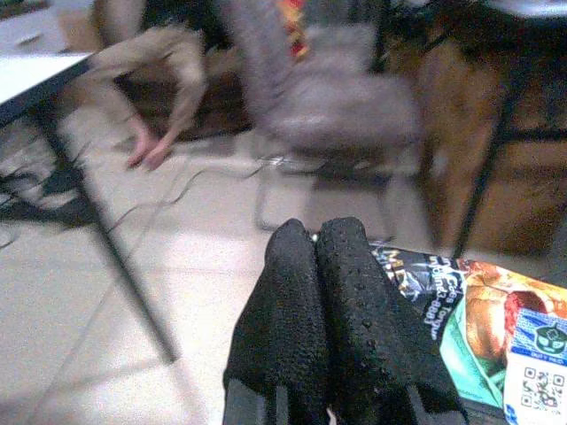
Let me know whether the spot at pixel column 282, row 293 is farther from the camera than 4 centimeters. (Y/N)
Y
